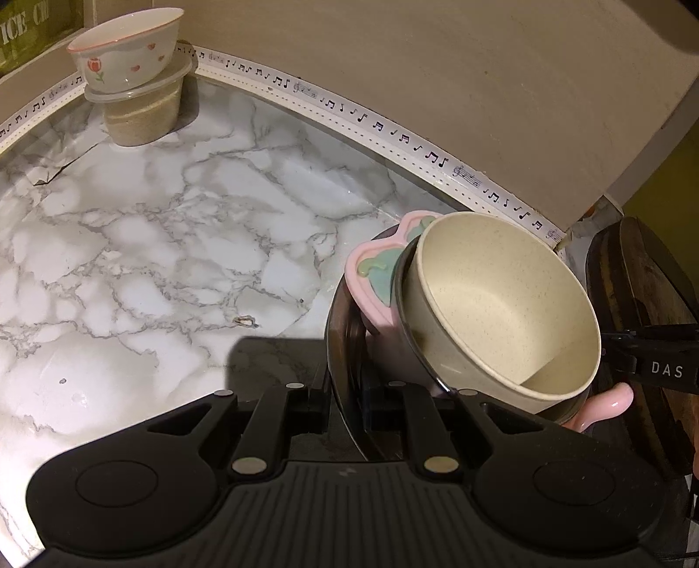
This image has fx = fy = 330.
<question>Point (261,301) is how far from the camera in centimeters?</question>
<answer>20.8</answer>
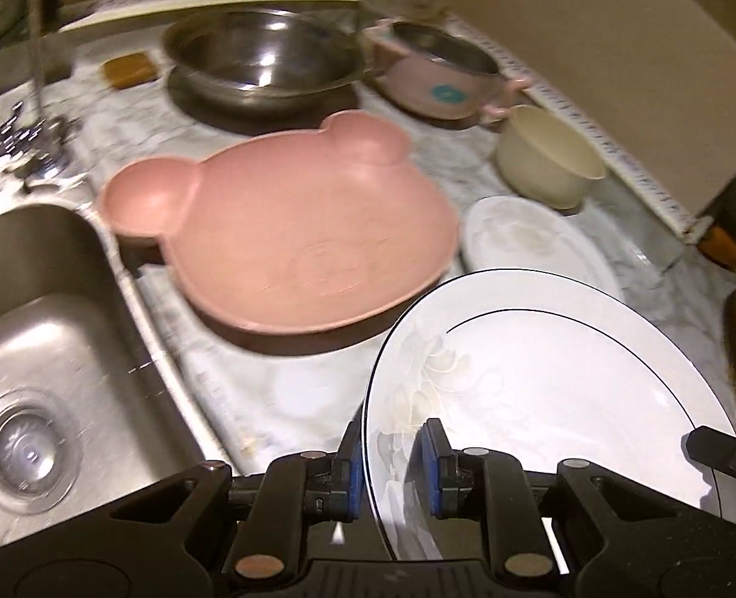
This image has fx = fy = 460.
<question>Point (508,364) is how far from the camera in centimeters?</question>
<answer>20.1</answer>
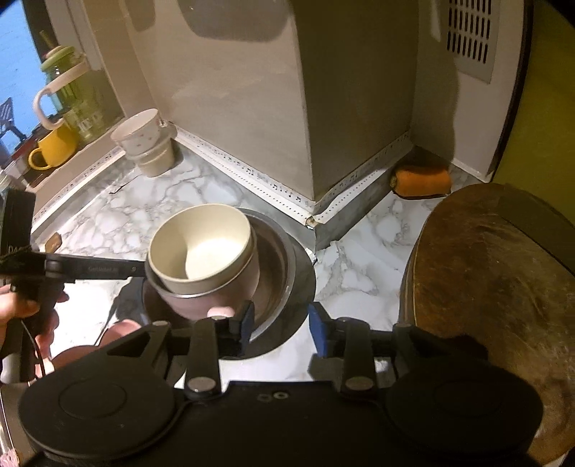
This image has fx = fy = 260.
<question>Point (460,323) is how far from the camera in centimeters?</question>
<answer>20.1</answer>
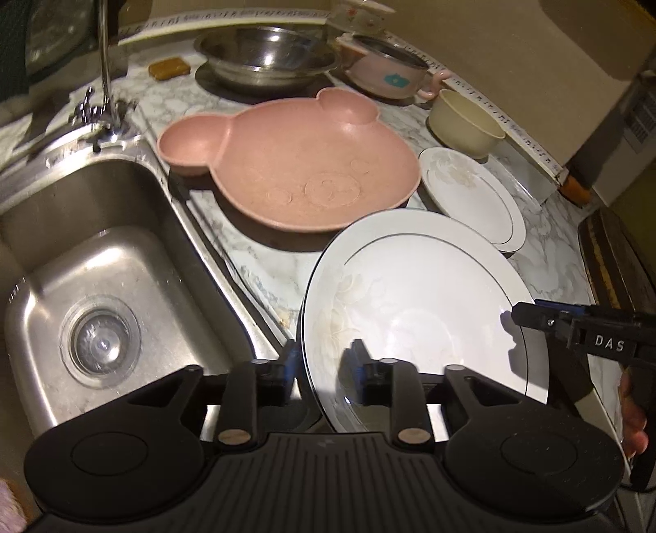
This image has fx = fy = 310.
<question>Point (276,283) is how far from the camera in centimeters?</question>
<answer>20.8</answer>
